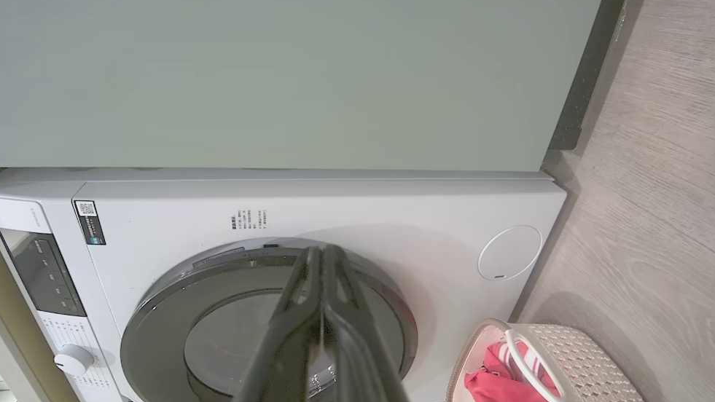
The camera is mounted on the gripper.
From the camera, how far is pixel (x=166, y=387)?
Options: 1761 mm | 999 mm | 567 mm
567 mm

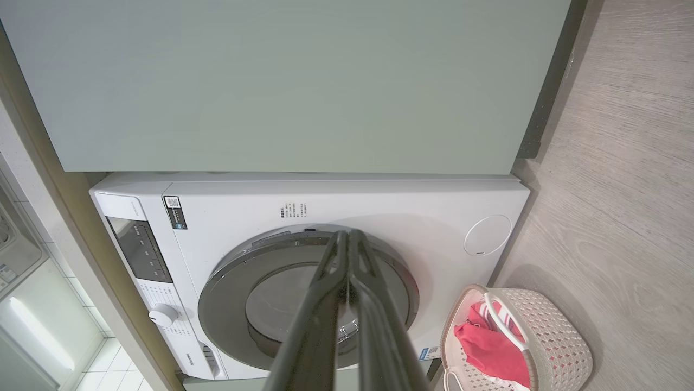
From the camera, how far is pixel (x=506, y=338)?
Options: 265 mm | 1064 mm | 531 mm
531 mm

